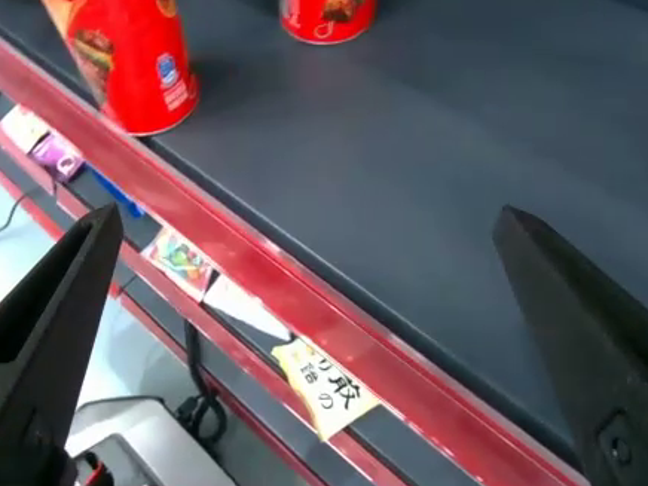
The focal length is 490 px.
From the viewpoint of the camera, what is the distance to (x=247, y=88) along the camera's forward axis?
1.024 ft

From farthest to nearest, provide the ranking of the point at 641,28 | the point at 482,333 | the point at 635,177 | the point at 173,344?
the point at 173,344
the point at 641,28
the point at 635,177
the point at 482,333

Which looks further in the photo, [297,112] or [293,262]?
[297,112]

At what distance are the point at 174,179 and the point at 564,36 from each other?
0.266m

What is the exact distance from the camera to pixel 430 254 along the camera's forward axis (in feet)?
0.815

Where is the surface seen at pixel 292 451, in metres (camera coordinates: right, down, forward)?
(-0.066, 0.414, 0.974)

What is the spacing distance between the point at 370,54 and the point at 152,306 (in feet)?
3.120

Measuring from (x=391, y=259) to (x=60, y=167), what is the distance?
737 mm

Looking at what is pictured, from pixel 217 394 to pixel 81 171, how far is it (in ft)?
1.845

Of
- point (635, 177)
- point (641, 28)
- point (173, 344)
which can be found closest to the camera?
point (635, 177)

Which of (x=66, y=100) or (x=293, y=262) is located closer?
(x=293, y=262)

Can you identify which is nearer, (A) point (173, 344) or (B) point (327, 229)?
(B) point (327, 229)

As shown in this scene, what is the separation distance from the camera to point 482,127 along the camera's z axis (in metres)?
0.293

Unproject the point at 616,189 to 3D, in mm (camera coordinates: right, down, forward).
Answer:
(150, -28, 272)

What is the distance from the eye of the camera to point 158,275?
2.336 ft

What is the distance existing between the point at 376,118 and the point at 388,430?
430 mm

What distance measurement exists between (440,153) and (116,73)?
0.181 metres

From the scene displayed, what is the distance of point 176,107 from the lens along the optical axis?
0.279 m

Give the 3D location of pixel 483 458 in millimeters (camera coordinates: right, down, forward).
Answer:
(70, 95, 226)

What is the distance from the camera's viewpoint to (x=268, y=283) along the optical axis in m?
0.263

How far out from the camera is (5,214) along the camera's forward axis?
1.383 m

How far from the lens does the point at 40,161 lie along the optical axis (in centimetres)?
80.0

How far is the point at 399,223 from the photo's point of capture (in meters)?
0.258
